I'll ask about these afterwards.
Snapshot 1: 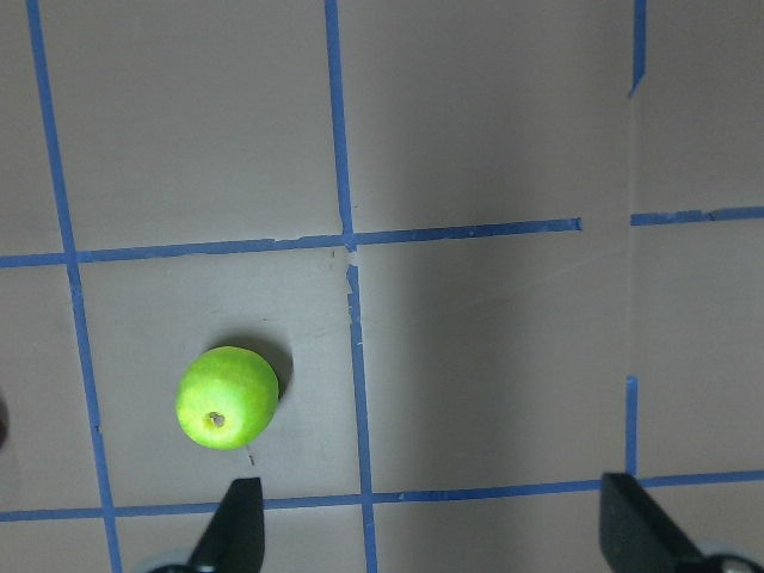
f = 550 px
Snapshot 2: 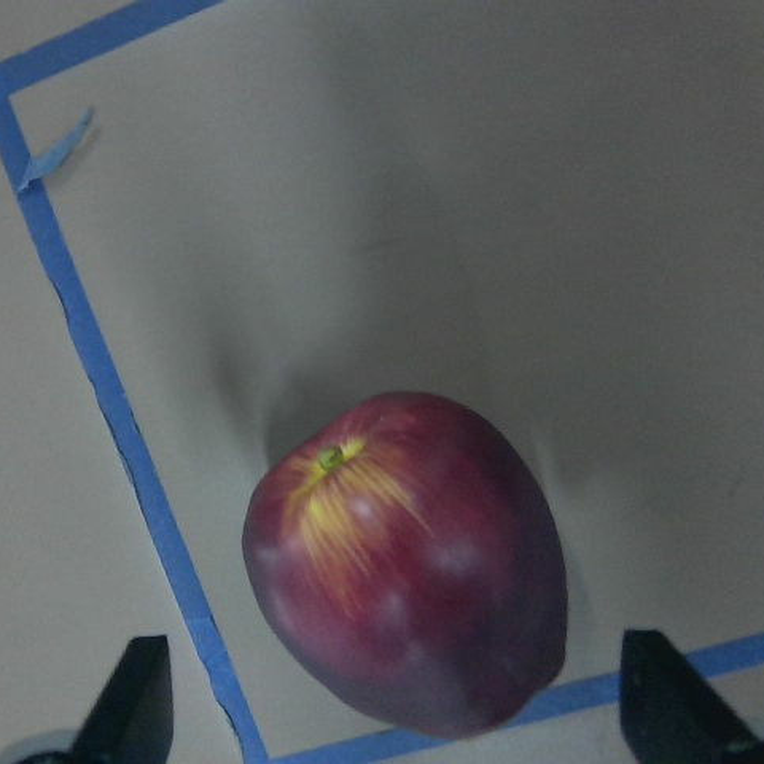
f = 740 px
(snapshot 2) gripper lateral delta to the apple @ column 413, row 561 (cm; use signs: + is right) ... 0.5
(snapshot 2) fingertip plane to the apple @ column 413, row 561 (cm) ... 0.7
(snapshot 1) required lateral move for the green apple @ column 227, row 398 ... left
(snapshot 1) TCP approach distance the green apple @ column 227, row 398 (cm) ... 25.6
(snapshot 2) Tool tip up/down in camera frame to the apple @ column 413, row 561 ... up
